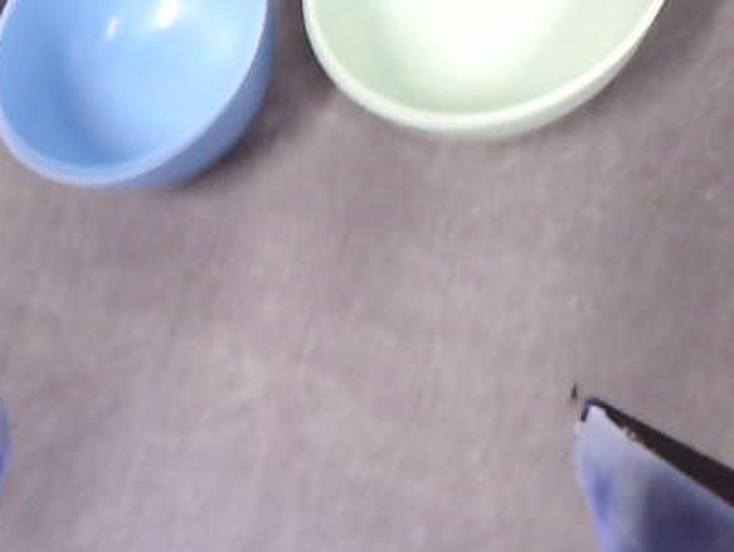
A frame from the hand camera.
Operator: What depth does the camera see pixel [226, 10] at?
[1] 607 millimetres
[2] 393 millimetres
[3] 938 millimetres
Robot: [2]
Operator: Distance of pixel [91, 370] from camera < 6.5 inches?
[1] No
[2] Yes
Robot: [1]
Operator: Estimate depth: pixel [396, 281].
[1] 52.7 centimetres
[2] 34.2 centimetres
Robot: [2]
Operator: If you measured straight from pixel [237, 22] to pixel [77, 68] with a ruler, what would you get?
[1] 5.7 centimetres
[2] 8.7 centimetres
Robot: [2]
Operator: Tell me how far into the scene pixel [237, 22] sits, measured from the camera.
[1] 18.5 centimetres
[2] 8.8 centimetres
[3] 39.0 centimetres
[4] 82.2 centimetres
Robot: [3]
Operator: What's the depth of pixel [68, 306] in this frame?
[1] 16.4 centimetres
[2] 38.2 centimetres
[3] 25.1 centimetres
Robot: [2]
